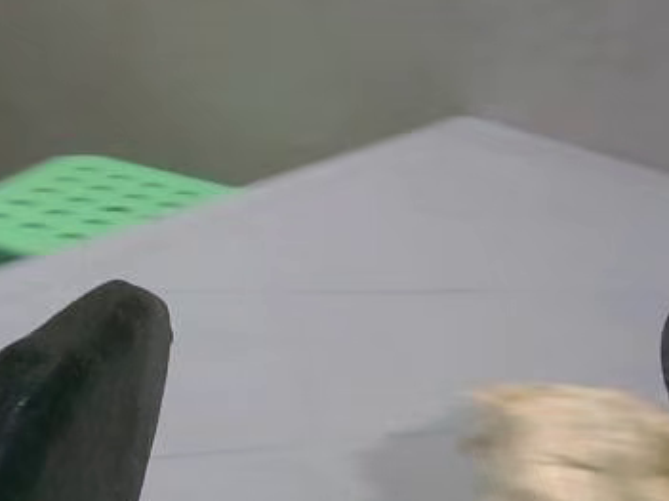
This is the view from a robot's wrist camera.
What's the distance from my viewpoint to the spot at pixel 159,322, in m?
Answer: Approximately 0.099 m
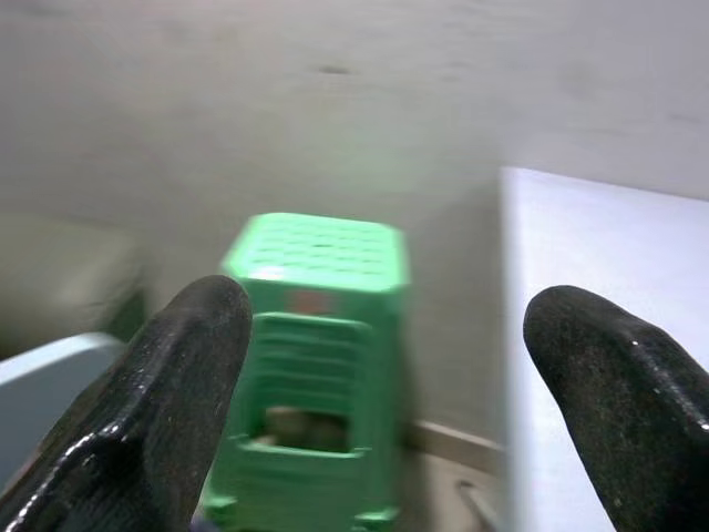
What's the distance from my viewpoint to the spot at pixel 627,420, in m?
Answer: Approximately 0.069 m
